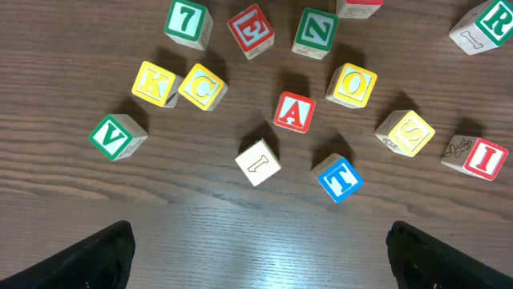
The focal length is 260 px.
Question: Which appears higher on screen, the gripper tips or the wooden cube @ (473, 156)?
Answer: the wooden cube @ (473, 156)

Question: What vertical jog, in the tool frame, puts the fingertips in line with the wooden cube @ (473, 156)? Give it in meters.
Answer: 0.034 m down

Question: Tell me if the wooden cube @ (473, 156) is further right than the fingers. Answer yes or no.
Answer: yes

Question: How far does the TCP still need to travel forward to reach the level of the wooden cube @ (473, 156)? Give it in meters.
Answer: approximately 0.123 m

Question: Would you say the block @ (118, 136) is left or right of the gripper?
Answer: left

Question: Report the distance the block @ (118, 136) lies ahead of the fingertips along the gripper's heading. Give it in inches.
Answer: approximately 5.2 in

